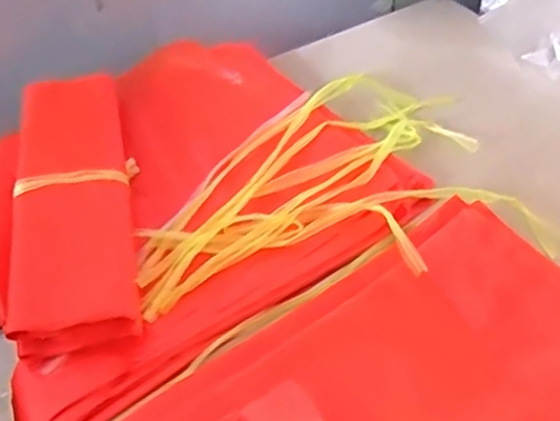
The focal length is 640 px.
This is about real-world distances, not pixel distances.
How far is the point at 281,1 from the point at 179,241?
0.52 metres

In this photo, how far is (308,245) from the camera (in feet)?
2.14

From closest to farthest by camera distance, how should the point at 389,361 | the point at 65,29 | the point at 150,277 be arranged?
the point at 389,361, the point at 150,277, the point at 65,29

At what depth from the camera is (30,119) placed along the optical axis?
2.443 feet

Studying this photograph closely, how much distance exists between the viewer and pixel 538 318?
57.2cm

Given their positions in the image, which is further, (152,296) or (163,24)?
(163,24)

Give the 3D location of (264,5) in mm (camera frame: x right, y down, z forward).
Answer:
(-25, -323, 1003)

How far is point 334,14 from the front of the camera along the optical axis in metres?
1.06

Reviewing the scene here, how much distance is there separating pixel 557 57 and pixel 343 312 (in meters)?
0.50

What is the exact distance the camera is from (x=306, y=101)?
2.518 feet

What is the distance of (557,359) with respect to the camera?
0.55 meters

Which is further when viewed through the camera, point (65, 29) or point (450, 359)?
point (65, 29)

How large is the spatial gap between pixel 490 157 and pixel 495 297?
0.33 m

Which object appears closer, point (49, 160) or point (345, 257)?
point (345, 257)

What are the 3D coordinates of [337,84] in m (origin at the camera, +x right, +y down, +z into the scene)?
(0.070, -0.154, 0.784)

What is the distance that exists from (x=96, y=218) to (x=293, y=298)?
0.21 metres

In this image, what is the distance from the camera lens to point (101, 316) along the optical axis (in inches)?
22.20

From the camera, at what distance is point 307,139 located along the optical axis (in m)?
0.73

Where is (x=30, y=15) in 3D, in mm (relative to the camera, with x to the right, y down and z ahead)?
(-343, -269, 859)

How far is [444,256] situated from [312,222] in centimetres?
13.6

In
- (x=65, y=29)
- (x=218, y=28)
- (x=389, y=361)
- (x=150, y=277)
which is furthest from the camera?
(x=218, y=28)

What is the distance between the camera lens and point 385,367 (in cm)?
55.0

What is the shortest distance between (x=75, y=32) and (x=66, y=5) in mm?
50
